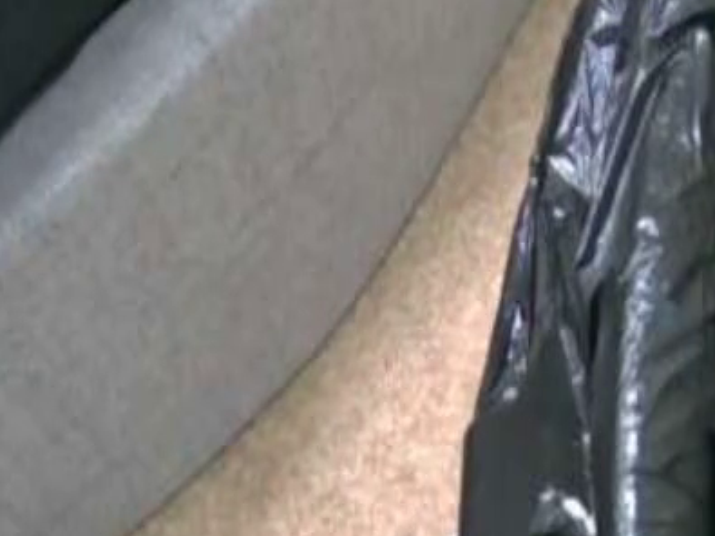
Question: How distant is the point at column 19, row 406 from the point at column 201, row 513? [centimetres] Digits only.
Answer: 12.2

Question: Can you tell how far the point at column 585, row 339 is from the camera? [centimetres] Digits only.
Answer: 12.8

Question: distance the point at column 78, row 248 and the point at column 618, row 230
[centimetres] Digits only.
Answer: 30.3

Question: The point at column 201, row 513 nearer to the lens than the point at column 670, row 120?
Answer: No.

Question: What's the depth to the point at column 618, row 230? [centimetres] Digits only.
Answer: 12.9

Question: Please tell me whether the point at column 78, row 248 or the point at column 344, row 524 is farther from the camera.
Answer: point at column 344, row 524

